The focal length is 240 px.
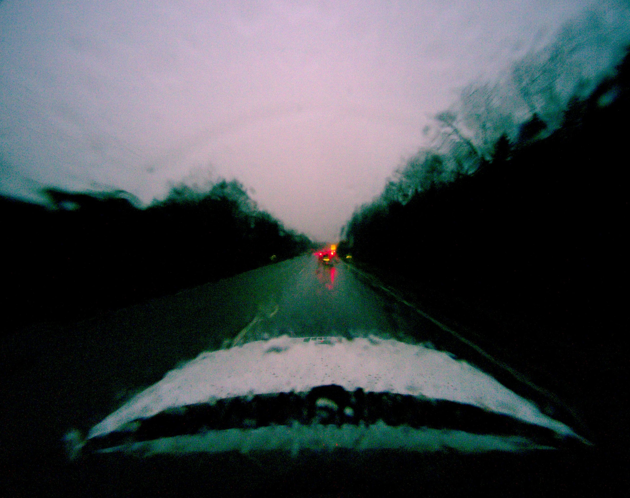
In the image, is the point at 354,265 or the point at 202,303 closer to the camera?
the point at 202,303

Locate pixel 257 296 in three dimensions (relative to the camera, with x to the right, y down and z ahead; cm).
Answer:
(-204, 157, 770)

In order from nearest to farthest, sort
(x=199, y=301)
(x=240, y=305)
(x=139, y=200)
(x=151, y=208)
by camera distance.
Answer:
(x=240, y=305)
(x=199, y=301)
(x=139, y=200)
(x=151, y=208)

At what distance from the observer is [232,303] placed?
6741mm

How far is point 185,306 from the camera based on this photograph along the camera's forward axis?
259 inches

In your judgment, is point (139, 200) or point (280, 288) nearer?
point (280, 288)

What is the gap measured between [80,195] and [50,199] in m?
2.63

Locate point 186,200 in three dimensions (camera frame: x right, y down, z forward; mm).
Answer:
(-11212, -3906, 19813)

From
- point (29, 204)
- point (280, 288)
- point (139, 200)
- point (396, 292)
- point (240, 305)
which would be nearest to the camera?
point (240, 305)

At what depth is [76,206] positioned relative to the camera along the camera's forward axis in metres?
11.6

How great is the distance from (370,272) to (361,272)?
1.76 feet

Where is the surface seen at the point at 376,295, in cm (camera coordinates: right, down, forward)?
(183, 153, 761)

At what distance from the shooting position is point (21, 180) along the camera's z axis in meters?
8.10

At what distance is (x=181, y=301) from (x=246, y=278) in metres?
5.42

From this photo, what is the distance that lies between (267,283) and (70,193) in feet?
38.6

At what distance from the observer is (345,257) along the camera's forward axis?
29011 mm

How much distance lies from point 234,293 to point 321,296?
10.4 ft

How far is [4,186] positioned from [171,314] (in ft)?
25.9

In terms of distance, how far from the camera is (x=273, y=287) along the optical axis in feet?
31.5

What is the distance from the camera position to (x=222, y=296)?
25.6ft

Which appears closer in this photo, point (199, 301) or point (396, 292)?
point (199, 301)

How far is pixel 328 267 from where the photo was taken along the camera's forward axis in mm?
23142

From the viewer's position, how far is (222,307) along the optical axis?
638 cm
